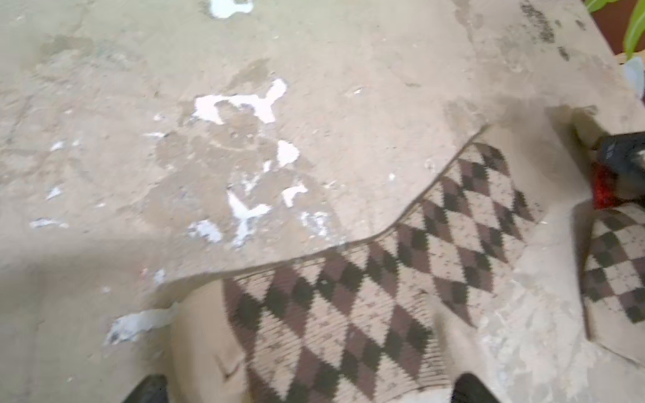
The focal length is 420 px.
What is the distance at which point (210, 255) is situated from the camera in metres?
0.198

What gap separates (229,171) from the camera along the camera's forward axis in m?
0.216

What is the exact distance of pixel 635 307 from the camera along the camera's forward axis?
333 millimetres

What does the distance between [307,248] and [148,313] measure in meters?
0.081

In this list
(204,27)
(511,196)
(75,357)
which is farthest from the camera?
(511,196)

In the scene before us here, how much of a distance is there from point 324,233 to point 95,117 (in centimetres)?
12.5

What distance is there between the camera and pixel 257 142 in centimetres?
23.0

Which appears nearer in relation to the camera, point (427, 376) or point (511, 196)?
point (427, 376)

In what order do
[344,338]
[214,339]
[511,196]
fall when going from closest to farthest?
[214,339] < [344,338] < [511,196]

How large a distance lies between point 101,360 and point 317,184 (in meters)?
0.129

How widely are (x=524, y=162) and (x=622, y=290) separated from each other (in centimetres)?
11.4

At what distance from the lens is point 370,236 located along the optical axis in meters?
0.248

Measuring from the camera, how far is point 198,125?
215mm

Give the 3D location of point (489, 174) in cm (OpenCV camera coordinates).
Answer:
(12.4, -2.0, 31.8)

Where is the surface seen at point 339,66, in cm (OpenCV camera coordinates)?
(1.1, -8.6, 28.1)

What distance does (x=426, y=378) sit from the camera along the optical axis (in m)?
0.226

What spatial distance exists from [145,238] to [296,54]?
0.476ft

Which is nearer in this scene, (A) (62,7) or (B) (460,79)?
(A) (62,7)

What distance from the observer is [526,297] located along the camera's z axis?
0.299 metres

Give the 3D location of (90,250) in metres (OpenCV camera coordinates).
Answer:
(-0.095, 0.018, 0.173)

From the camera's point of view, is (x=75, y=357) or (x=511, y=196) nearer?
(x=75, y=357)

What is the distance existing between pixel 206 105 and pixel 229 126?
0.016 metres

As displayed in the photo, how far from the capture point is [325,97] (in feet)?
0.873
